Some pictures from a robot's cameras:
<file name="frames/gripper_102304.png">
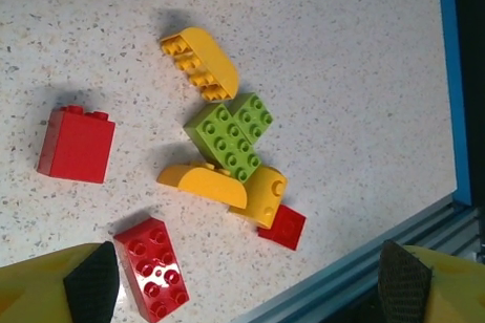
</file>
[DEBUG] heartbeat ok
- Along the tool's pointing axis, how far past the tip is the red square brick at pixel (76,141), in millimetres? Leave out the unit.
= 135
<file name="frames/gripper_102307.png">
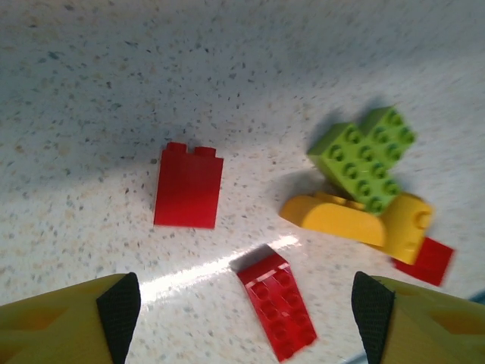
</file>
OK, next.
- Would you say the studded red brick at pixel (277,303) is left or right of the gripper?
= right
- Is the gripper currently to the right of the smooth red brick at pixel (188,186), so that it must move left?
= yes
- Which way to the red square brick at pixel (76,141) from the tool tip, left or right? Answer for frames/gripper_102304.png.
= left
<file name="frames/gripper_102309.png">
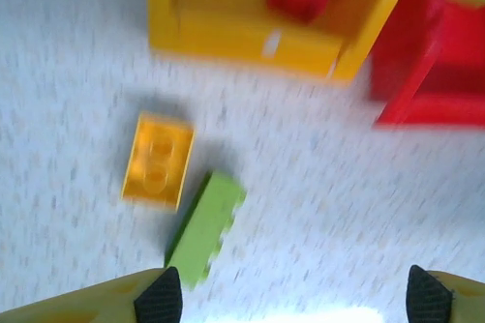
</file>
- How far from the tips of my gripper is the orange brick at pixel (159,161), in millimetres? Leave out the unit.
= 142
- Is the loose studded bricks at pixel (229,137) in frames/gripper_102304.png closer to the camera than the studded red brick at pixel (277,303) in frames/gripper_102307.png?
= no
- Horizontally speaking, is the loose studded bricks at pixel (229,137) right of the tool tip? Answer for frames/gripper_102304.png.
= no
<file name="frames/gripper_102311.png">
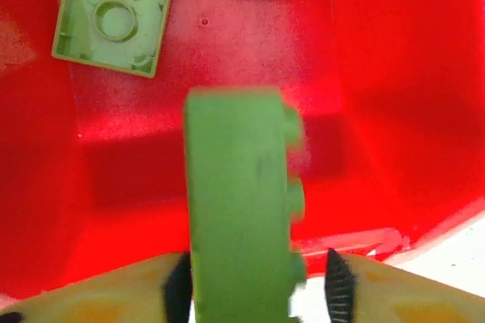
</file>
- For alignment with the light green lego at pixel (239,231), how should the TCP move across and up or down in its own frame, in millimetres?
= left: 4; up: 24
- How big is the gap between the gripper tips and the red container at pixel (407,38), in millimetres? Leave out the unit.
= 72
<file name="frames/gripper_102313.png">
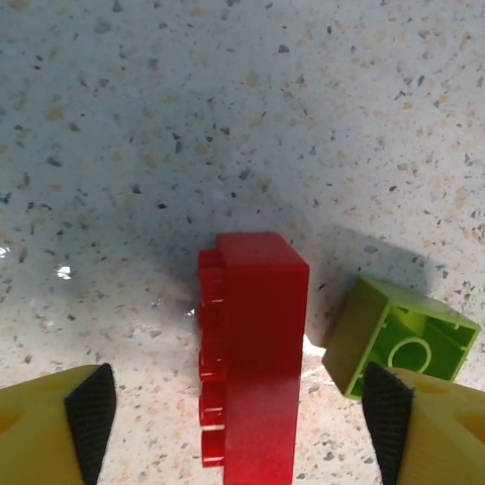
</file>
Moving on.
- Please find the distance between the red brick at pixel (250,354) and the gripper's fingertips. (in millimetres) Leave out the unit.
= 8
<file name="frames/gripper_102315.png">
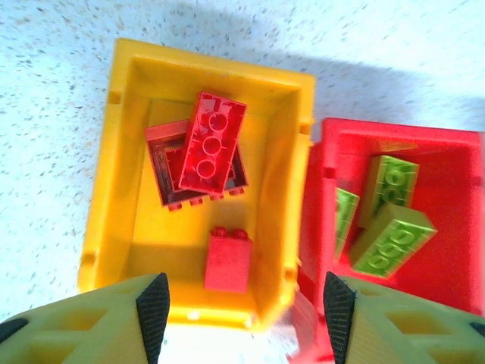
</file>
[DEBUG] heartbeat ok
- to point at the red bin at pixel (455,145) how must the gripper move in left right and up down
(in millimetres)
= right: 143; up: 4
